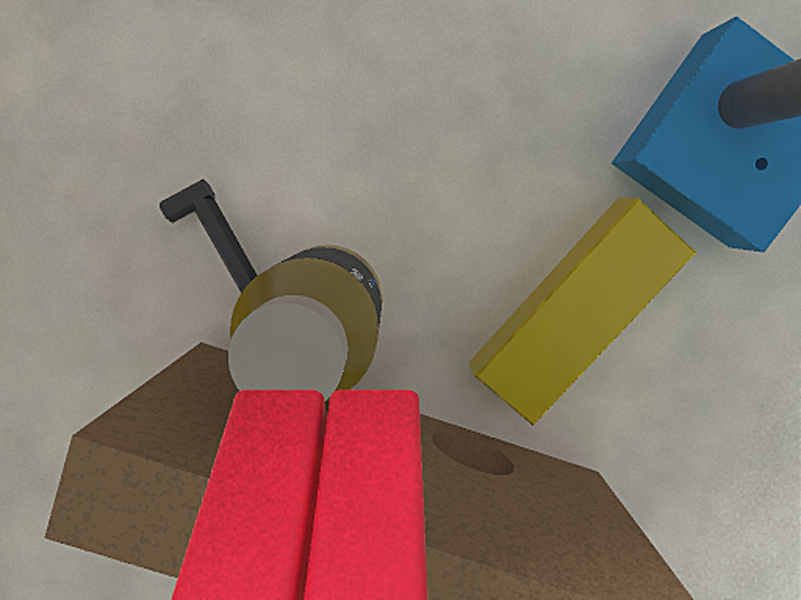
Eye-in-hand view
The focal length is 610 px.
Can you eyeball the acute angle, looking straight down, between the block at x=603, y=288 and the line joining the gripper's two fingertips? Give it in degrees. 49°
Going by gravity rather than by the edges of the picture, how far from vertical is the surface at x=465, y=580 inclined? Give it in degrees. 90°
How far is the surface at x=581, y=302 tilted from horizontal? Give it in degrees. 0°
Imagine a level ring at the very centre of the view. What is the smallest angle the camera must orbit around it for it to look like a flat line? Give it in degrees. 81°
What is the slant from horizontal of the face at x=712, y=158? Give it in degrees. 0°
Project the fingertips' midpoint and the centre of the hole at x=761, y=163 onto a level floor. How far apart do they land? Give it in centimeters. 15.1 cm
